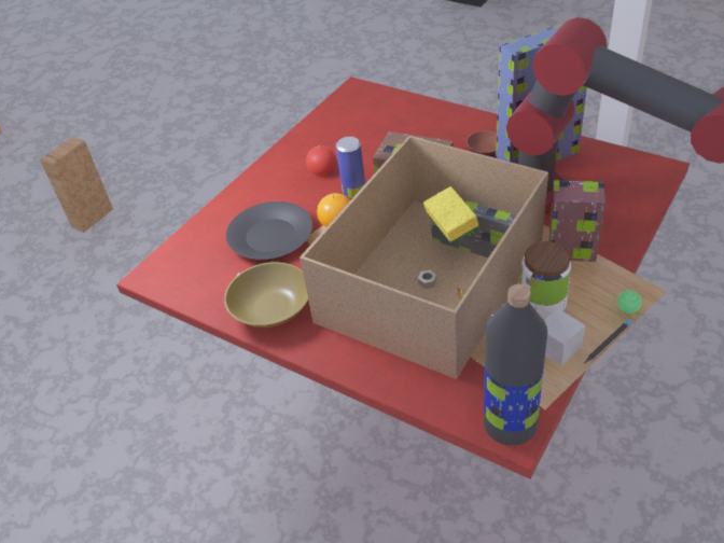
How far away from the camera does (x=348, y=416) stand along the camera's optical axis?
90.11 inches

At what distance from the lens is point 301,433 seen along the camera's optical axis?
2.262 metres

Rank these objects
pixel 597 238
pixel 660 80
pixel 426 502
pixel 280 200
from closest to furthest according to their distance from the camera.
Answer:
pixel 660 80 < pixel 597 238 < pixel 280 200 < pixel 426 502

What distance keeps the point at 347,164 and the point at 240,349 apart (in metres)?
1.053

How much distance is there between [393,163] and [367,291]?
34.9 cm

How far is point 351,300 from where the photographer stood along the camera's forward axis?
4.420 feet

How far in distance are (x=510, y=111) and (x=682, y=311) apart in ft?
3.973

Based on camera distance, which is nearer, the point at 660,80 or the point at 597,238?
the point at 660,80

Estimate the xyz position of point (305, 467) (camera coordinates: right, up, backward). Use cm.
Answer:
(-15.9, -55.0, -218.1)

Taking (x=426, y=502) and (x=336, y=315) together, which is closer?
(x=336, y=315)

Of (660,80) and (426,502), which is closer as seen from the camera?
(660,80)

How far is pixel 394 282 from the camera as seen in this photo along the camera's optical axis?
151.5 centimetres

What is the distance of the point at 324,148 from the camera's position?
1.762 m

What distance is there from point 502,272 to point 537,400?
28.8 cm

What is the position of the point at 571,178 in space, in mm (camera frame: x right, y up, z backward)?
(466, 207, -1702)

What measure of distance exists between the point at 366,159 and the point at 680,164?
0.711m

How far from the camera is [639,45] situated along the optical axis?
2564mm

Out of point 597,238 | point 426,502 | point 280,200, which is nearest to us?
point 597,238

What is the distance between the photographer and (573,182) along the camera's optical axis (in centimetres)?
145.1

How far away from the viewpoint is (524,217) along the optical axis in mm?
1398

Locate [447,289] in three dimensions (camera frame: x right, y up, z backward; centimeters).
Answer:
(16.5, -3.4, -148.9)

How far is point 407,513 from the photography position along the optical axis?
204.8cm

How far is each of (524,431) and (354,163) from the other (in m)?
0.709
